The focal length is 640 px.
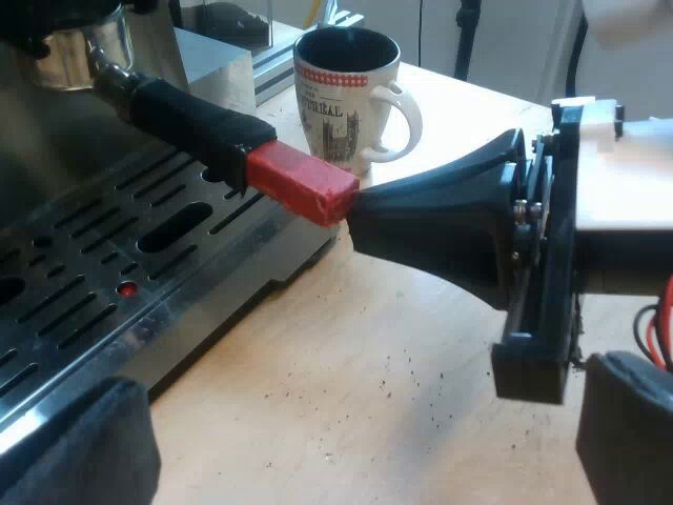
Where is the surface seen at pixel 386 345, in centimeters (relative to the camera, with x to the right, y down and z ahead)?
(2.6, 4.8, 39.7)

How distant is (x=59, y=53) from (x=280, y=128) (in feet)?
0.97

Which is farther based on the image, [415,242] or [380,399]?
[380,399]

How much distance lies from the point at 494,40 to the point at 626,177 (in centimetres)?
106.9

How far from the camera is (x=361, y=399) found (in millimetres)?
366

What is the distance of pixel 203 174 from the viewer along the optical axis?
0.44m

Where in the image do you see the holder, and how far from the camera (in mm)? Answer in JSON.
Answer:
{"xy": [72, 49], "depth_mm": 308}

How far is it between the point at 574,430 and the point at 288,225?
0.694ft

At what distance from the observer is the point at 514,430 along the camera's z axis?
1.166 feet

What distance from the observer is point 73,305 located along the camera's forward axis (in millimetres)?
344

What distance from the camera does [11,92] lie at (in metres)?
0.36

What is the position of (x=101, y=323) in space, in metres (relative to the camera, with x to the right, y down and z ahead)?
(-0.128, 0.029, 0.337)

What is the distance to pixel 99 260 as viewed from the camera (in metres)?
0.37

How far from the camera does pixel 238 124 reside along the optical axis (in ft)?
0.95

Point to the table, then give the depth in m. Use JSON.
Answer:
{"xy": [315, 348], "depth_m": 0.393}

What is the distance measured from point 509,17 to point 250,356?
981 millimetres

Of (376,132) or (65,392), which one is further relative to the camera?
(376,132)

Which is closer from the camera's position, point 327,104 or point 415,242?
point 415,242

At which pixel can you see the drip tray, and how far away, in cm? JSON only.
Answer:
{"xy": [99, 279], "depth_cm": 35.9}

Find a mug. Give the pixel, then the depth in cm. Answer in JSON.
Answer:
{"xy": [348, 84], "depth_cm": 46.9}

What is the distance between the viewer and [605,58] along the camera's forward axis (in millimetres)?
1152
